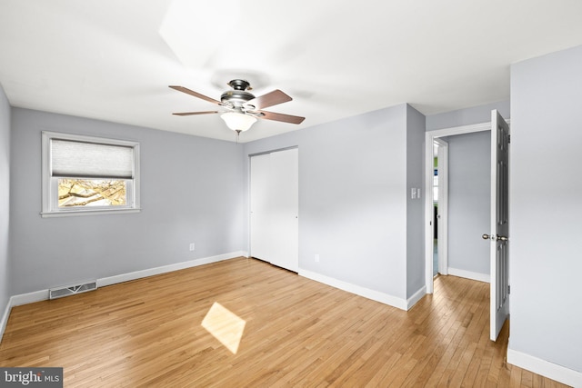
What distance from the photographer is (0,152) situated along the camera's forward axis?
250cm

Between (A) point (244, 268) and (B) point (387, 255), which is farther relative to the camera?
(A) point (244, 268)

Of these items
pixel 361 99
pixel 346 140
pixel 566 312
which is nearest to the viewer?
pixel 566 312

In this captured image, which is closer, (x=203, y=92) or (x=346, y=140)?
(x=203, y=92)

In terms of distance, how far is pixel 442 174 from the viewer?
423 centimetres

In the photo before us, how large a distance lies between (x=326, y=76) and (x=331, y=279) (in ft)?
9.00

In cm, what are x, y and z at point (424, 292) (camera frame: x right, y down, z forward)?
(180, 133, 346)

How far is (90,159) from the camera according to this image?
3650 mm

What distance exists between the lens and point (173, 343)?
233 cm

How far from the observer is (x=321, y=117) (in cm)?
360

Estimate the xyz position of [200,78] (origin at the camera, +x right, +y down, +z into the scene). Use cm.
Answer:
(-81, -103, 230)

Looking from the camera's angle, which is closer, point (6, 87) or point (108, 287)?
point (6, 87)

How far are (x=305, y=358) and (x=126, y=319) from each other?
6.58ft

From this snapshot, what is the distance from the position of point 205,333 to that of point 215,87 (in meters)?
2.40

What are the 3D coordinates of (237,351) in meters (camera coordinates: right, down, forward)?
(-0.46, 1.37, 2.23)

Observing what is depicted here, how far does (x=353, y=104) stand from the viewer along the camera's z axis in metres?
3.07

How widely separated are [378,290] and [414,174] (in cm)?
153

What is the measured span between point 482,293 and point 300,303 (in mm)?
2495

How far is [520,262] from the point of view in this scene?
2.05 m

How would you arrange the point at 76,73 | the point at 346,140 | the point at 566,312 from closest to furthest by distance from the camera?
the point at 566,312, the point at 76,73, the point at 346,140

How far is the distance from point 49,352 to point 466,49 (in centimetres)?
414

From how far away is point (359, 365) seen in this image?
81.0 inches

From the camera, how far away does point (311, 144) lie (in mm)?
4059
